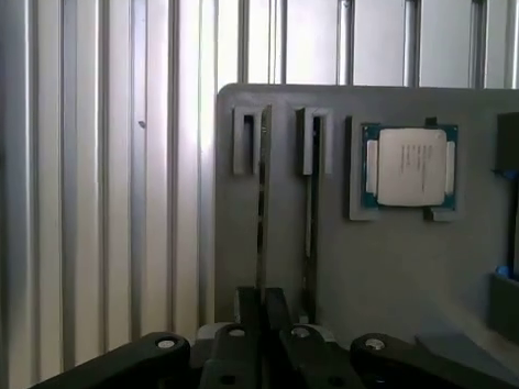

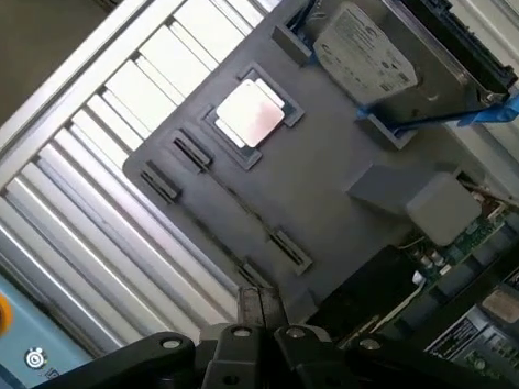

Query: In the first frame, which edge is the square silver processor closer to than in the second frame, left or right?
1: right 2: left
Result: 1
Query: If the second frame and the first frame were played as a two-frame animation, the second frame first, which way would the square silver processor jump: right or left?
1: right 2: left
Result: 1
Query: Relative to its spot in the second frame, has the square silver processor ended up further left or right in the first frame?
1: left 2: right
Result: 2
